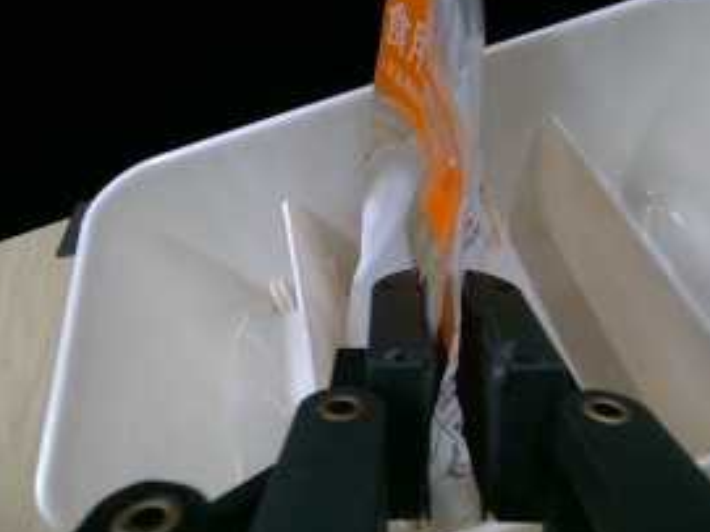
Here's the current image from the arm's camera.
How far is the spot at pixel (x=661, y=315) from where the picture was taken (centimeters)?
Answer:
16.7 cm, roughly.
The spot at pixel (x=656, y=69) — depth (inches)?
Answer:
Roughly 8.3 in.
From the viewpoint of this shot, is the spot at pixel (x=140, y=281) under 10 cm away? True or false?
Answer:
false
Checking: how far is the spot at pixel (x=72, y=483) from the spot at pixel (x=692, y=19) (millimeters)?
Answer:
Close to 240 mm.
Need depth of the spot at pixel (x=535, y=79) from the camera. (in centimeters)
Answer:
I'd say 20.7 cm.
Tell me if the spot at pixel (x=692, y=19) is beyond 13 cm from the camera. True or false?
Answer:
true
